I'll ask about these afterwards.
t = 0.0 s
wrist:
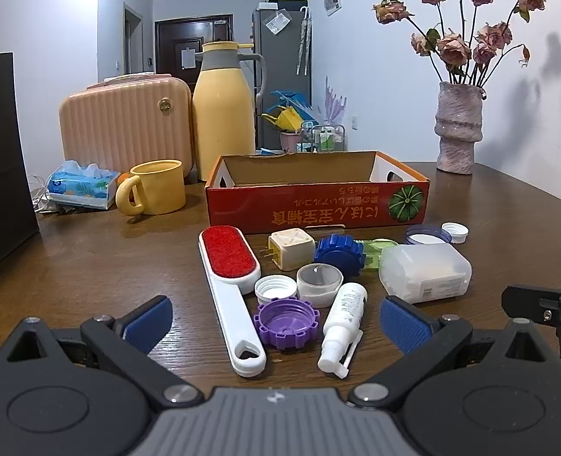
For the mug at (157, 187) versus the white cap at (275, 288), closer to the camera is the white cap.
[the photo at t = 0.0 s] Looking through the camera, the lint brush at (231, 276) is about 0.312 metres away.
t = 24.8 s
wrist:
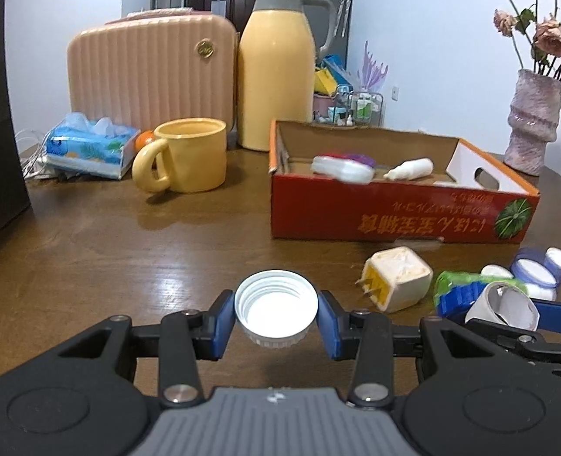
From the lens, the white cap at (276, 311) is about 0.150 metres away.
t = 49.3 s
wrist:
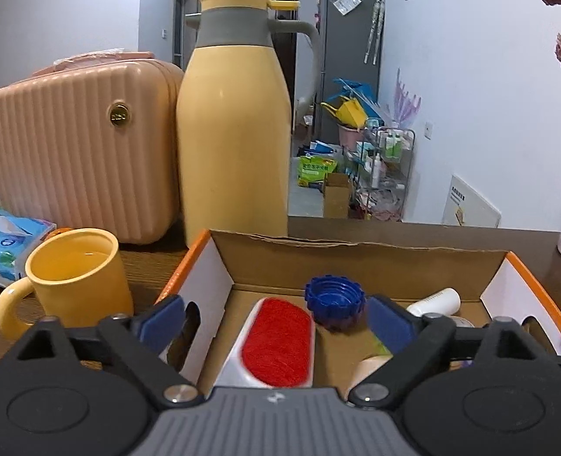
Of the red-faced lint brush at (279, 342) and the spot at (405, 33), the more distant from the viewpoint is the spot at (405, 33).
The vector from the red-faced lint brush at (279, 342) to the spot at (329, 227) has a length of 0.289 metres.
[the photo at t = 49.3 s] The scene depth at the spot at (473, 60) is 1.067 metres.
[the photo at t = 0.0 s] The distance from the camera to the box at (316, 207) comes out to 0.443 metres.
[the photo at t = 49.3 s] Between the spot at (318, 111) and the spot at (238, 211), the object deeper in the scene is the spot at (318, 111).
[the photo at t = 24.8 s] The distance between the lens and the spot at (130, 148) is 0.441 metres.
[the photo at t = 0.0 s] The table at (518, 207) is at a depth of 0.546 metres.
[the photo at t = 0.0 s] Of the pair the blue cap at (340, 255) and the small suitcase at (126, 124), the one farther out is the small suitcase.
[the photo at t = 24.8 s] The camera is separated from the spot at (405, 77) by 1.653 metres.
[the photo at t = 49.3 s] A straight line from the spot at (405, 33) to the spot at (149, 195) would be 2.194 metres long.
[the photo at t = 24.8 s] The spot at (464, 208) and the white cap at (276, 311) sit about 0.255 metres from each other.
